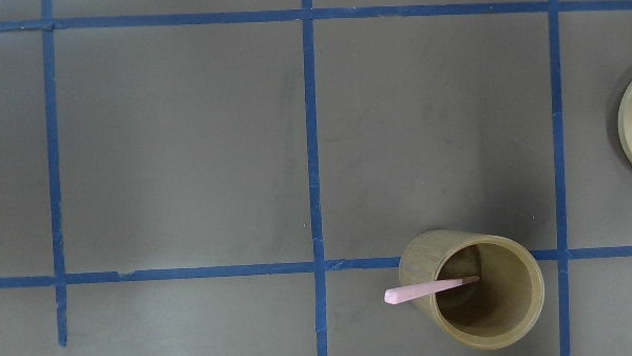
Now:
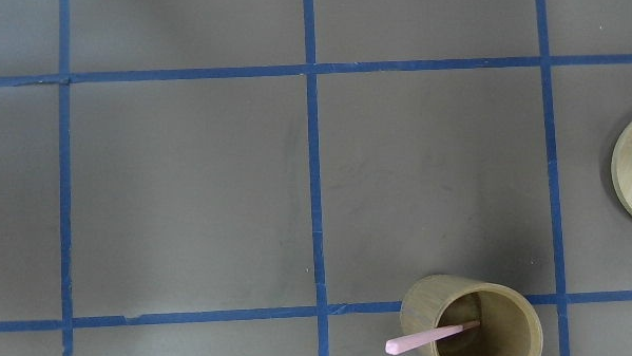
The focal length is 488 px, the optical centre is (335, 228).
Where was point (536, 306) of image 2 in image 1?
[537, 260]
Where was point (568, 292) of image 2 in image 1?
[569, 247]
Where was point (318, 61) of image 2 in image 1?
[314, 6]
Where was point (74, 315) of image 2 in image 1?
[66, 271]
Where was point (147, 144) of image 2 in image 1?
[136, 94]
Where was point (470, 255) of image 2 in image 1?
[470, 210]
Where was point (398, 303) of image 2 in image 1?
[397, 259]
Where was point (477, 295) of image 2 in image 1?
[477, 248]
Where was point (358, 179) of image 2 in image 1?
[356, 131]
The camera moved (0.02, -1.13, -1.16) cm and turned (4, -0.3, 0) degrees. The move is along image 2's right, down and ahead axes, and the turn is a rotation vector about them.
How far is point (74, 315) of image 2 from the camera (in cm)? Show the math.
In image 1: (66, 271)
Lens distortion: small
Corrected for the turn = (66, 271) rotated by (-4, 0.3, 0) degrees = (67, 305)
Parallax in y = 305 − 315 = -10 px
Pixels from centre = 305 − 228 = 77 px
Depth = (focal length × move down − pixels from centre × move ahead) ÷ parallax = (488 × (-1.13) − 77 × (-1.16)) ÷ (-10) = (-551.44 − (-89.32)) ÷ (-10) = -462.12 ÷ (-10) = 46.2 cm
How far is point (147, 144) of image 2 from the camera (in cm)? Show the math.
In image 1: (136, 94)
Lens distortion: small
Corrected for the turn = (136, 94) rotated by (-4, 0.3, 0) degrees = (142, 130)
Parallax in y = 130 − 144 = -14 px
Pixels from centre = 130 − 228 = -98 px
Depth = (focal length × move down − pixels from centre × move ahead) ÷ parallax = (488 × (-1.13) − (-98) × (-1.16)) ÷ (-14) = (-551.44 − 113.68) ÷ (-14) = -665.12 ÷ (-14) = 47.5 cm
